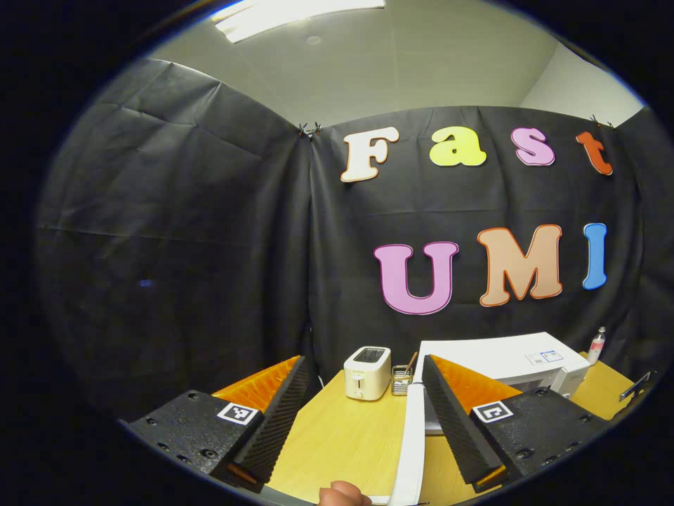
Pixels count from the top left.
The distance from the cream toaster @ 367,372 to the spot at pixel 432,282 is 41.7cm.
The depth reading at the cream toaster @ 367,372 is 55.7cm.
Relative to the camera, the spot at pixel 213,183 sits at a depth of 60.3cm.
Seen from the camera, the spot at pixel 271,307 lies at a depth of 81.0cm.
